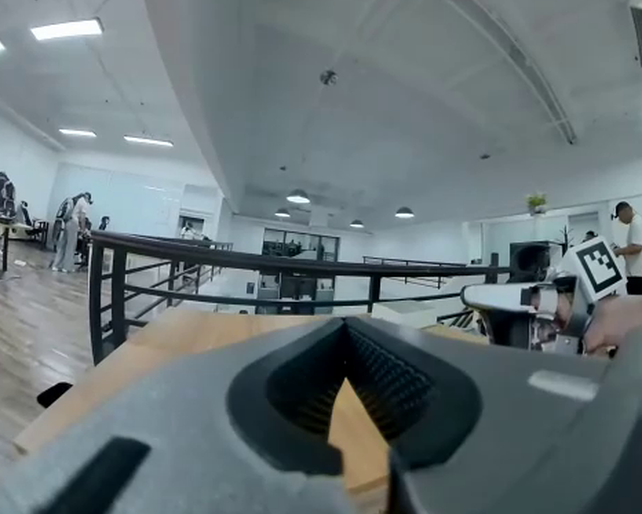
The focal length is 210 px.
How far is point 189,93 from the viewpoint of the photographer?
1.25 m

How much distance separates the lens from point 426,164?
4935 millimetres

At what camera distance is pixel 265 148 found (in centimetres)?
493.5

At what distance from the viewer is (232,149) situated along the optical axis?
135.31 inches

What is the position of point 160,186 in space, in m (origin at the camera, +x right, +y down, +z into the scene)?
(-4.345, -1.690, 4.679)

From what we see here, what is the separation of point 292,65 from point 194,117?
1.83m

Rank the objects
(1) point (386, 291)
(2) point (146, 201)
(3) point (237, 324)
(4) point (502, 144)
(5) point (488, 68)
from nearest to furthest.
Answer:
(3) point (237, 324)
(5) point (488, 68)
(4) point (502, 144)
(2) point (146, 201)
(1) point (386, 291)

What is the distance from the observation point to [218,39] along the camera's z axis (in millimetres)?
1094

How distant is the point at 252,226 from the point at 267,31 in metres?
6.60

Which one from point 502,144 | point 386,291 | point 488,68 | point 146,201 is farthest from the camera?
point 386,291

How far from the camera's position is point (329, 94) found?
2901mm

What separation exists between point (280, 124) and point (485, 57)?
3995 mm

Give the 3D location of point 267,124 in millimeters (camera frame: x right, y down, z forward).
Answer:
(-1218, -2826, 3912)

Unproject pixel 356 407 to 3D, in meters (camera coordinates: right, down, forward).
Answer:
(0.073, 0.351, 0.441)

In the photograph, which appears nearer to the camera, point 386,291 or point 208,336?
point 208,336

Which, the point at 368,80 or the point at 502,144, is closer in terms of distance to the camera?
the point at 368,80

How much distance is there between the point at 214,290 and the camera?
405.3 cm

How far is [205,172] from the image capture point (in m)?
5.29

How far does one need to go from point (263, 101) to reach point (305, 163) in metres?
2.56

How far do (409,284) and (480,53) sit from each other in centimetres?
700.4

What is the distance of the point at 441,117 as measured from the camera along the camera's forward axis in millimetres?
3019

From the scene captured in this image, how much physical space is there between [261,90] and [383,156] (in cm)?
338.7

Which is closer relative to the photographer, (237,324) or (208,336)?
(208,336)
